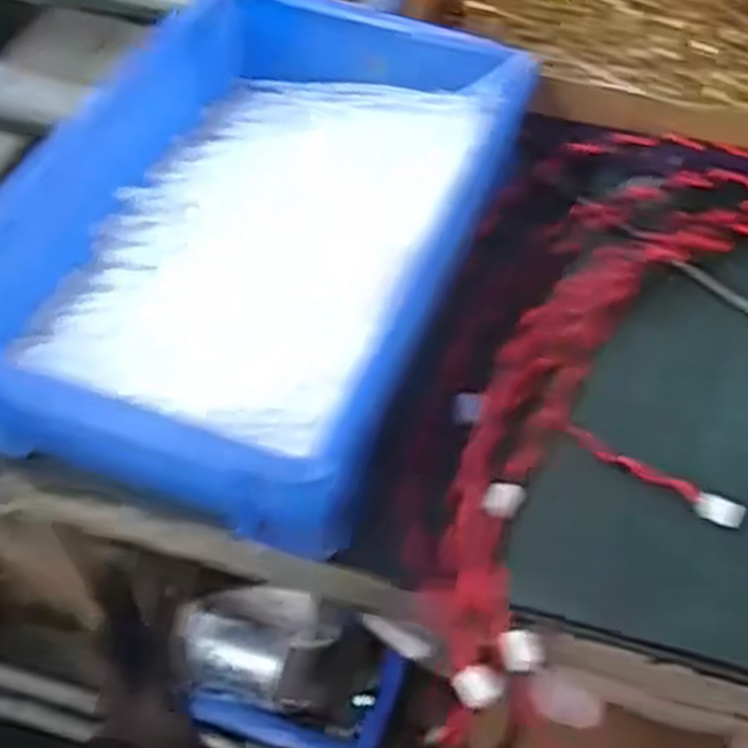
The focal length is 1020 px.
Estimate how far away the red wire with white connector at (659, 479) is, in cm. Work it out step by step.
Edge pixels: (566, 433), (744, 518)
Physical size ≈ 9.3 cm
Size in the image = √((744 - 566)² + (518 - 433)²) = 197 px
Distance from the camera = focal length · physical size / size in the image = 1020 · 9.3 / 197 = 48.2 cm
